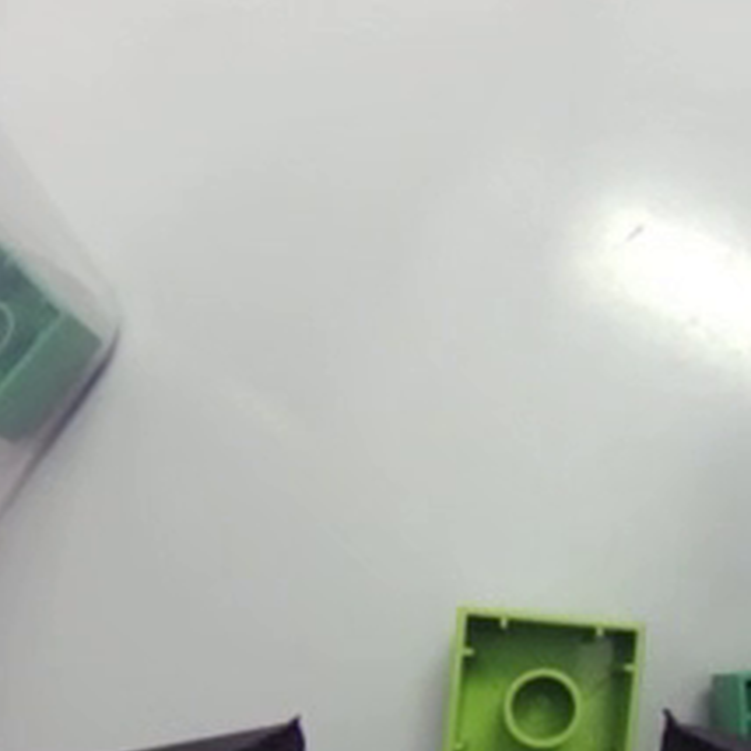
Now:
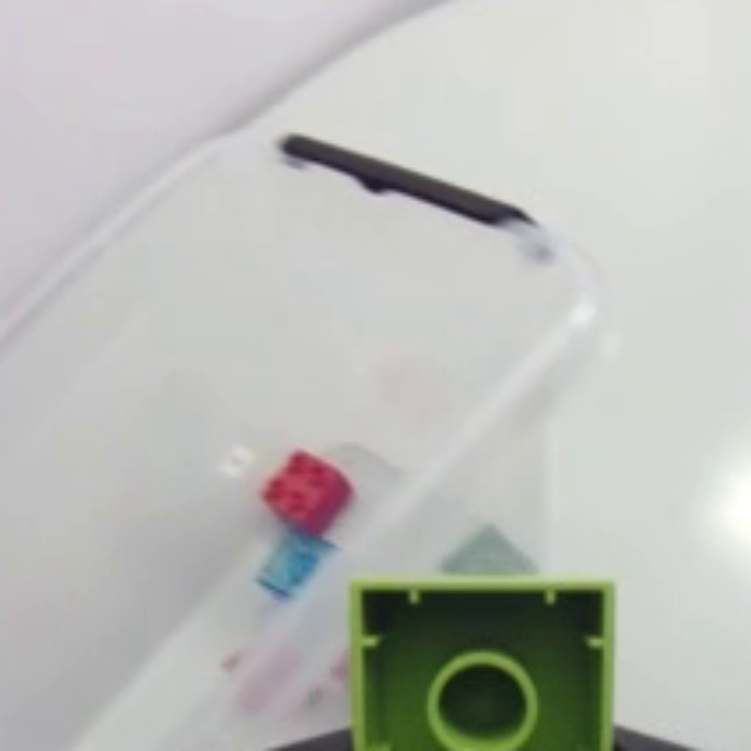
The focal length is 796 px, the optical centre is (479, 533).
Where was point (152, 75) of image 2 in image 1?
out of view
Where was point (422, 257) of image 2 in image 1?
out of view
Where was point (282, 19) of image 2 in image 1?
out of view
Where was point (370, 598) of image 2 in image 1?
moved
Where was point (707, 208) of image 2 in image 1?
out of view
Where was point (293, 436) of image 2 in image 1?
out of view
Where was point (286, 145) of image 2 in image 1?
out of view
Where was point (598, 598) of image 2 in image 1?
moved
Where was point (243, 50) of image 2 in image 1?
out of view
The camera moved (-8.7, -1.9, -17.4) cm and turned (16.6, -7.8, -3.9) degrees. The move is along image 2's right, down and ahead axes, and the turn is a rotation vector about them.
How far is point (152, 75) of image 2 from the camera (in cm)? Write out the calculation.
Match in image 1: out of view, so can't triangulate
Estimated depth ≈ 50.8 cm
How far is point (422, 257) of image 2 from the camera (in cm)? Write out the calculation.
Match in image 1: out of view, so can't triangulate
Estimated depth ≈ 25.0 cm
